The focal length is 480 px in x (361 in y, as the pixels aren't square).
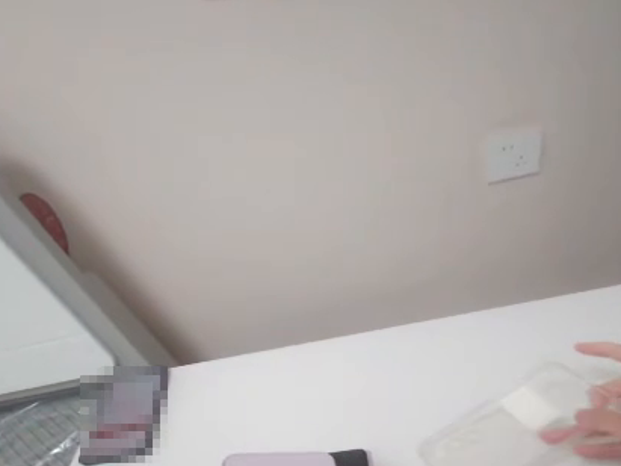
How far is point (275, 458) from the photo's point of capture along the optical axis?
250mm

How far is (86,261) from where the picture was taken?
33.85 inches

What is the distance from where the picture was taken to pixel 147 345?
0.861 metres

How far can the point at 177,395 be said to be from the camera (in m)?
0.506

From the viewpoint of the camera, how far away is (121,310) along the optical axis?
2.766 feet

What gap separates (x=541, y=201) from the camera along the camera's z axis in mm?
926
